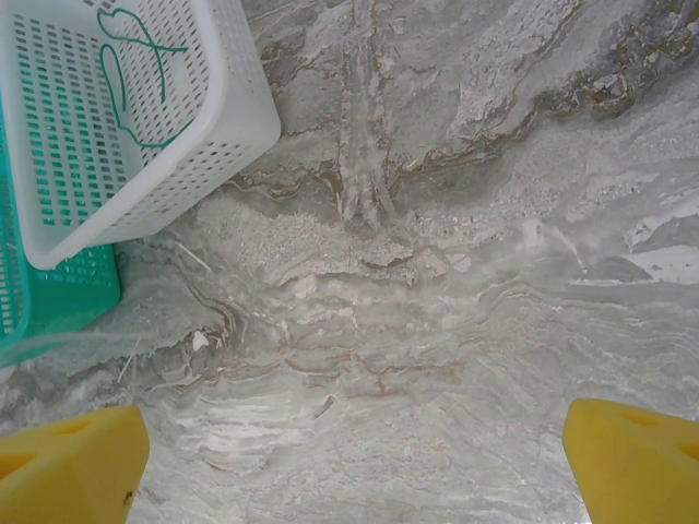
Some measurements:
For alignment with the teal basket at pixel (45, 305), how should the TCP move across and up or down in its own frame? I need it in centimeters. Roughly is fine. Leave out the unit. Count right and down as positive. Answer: [-27, 12]
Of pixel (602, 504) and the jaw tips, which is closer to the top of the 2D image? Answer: the jaw tips
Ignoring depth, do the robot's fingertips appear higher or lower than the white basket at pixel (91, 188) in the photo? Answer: lower
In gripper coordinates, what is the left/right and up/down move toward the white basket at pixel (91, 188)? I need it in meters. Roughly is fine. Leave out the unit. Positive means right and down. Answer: [-0.26, 0.04]
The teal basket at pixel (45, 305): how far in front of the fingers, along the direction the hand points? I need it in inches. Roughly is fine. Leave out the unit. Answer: 10
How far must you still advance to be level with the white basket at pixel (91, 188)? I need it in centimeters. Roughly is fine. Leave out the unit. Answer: 34
